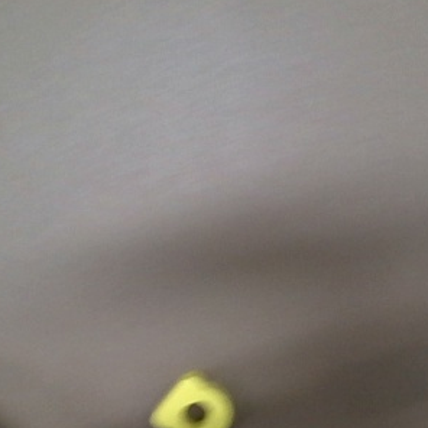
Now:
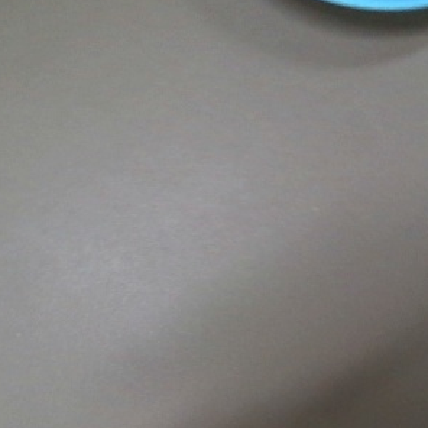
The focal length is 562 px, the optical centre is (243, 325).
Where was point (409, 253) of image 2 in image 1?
out of view
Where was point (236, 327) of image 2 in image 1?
[357, 155]
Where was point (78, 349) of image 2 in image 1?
[131, 127]
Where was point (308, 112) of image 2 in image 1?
out of view
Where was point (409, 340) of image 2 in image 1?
out of view
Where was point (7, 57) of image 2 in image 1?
out of view
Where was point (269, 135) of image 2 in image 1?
out of view
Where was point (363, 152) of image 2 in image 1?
out of view
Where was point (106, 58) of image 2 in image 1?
out of view
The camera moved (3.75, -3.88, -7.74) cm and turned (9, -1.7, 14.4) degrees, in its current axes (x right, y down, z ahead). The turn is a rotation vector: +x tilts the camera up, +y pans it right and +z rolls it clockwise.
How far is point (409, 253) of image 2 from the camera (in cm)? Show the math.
Same point in image 1: out of view, so can't triangulate
Depth by eye ≈ 28.1 cm
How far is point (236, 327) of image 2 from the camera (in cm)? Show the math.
Same point in image 1: (357, 155)
Lens distortion: small
Without the rotation = (357, 155) rotated by (-9, 1.7, -14.4) degrees = (336, 222)
Parallax in y = 222 - 327 = -105 px
Pixels from centre = 222 - 325 = -103 px
Depth = (focal length × move down - pixels from centre × move ahead) / parallax = (562 × (-3.88) - (-103) × (-7.74)) / (-105) = (-2180.56 - 797.22) / (-105) = -2977.78 / (-105) = 28.4 cm
